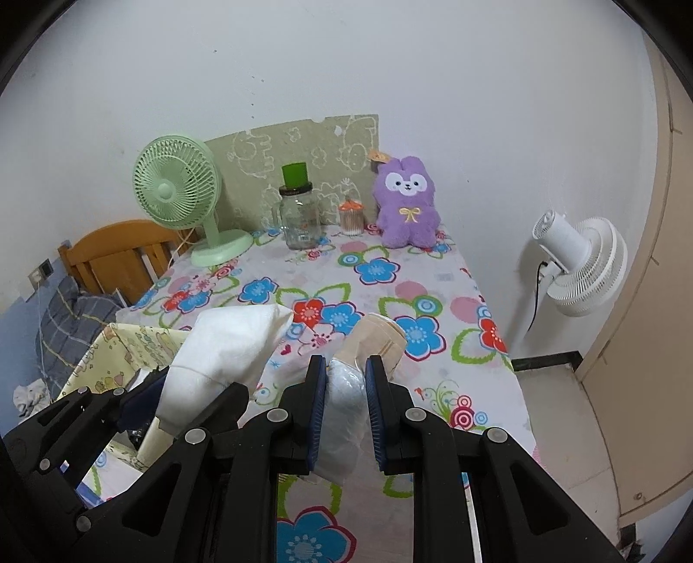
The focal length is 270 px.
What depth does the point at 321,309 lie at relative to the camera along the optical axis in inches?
16.38

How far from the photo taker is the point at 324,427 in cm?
11.0

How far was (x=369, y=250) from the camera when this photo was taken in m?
0.558

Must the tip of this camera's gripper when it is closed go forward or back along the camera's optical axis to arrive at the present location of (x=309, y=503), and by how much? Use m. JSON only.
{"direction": "forward", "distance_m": 0.062}

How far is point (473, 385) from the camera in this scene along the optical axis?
27.9cm

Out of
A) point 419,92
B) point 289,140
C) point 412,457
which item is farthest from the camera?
point 289,140

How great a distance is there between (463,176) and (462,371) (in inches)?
20.31

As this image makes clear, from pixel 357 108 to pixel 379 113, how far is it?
0.167 ft

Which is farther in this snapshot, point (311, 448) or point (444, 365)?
point (444, 365)

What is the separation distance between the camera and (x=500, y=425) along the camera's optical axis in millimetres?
231

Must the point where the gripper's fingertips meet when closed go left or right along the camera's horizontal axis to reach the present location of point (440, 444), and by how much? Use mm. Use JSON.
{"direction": "right", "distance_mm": 26}

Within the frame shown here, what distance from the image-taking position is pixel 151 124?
506 millimetres

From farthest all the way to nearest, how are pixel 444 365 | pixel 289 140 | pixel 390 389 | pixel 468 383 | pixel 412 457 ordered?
1. pixel 289 140
2. pixel 444 365
3. pixel 468 383
4. pixel 390 389
5. pixel 412 457

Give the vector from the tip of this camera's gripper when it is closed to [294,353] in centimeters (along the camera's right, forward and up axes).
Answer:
(-6.8, 22.0, -3.9)

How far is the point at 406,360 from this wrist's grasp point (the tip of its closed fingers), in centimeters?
21.2

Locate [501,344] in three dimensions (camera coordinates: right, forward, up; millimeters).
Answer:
(221, 325, -66)

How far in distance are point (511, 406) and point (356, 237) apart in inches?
19.09

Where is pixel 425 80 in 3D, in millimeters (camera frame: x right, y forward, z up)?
(190, 447, 504)

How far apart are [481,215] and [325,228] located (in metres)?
0.431

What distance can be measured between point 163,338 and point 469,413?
357 millimetres

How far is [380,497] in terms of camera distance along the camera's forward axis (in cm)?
19.3

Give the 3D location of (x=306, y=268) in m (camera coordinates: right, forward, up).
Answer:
(-0.076, 0.522, 0.056)

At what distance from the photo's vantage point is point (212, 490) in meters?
0.055

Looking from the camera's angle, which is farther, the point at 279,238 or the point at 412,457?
the point at 279,238

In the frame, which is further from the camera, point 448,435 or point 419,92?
point 419,92

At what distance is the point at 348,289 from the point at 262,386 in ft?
0.724

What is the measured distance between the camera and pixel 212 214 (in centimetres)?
57.5
